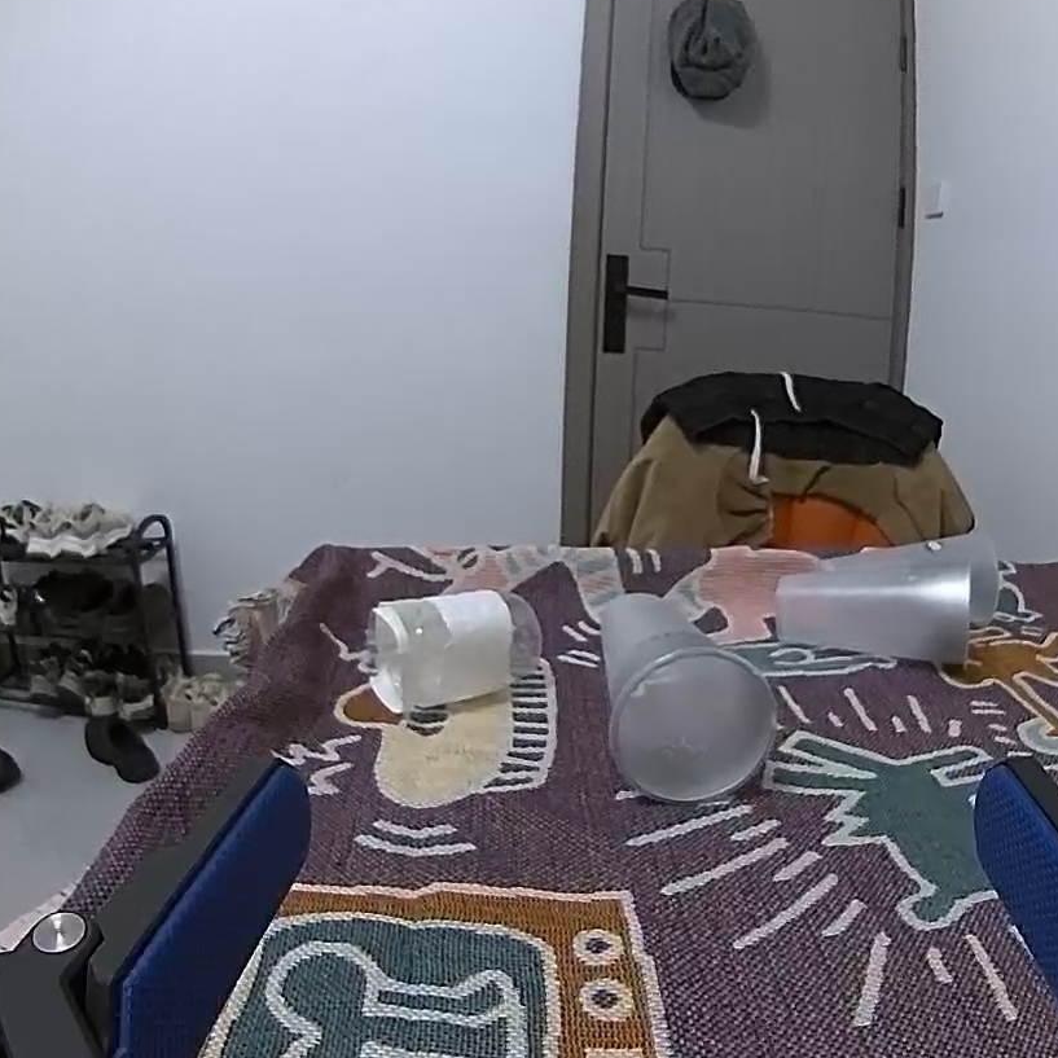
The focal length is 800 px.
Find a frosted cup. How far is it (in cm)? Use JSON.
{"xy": [684, 701], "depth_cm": 39.7}
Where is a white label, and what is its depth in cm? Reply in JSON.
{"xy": [461, 649], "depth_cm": 48.2}
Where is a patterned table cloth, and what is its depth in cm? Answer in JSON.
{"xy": [710, 938], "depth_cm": 30.5}
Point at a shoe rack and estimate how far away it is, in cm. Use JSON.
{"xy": [69, 601], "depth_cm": 162.7}
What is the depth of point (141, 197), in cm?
158.4
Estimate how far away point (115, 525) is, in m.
1.686
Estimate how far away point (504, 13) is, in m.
1.636
